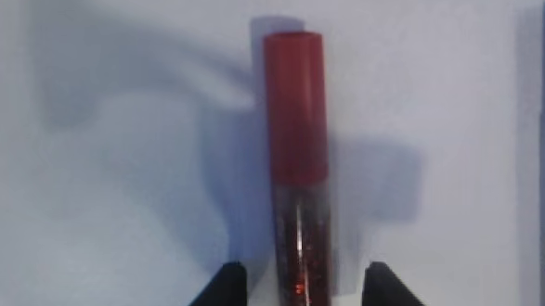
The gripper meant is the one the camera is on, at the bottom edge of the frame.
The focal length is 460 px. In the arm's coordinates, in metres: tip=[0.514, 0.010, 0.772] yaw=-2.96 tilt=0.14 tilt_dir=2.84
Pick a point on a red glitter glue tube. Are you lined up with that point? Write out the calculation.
Red glitter glue tube: pixel (297, 153)
Spot straight below the gripper: (305, 295)
Error right in the image ≈ -0.004 m
Error up in the image ≈ 0.041 m
Image right, in the arm's axes = (cos(yaw), sin(yaw)) = (cos(-2.96), sin(-2.96)) = (-0.984, -0.181)
Image up, in the arm's axes = (-sin(yaw), cos(yaw)) = (0.181, -0.984)
Move = error right × image right + error up × image up = -0.004 × (-0.984, -0.181) + 0.041 × (0.181, -0.984) = (0.011, -0.040) m
New position = tip + move = (0.514, 0.010) + (0.011, -0.040) = (0.525, -0.030) m
Distance to move = √(0.011² + (-0.040)²) = 0.041 m
Lined up (within 0.02 m)? 0.041 ≥ 0.02, so no
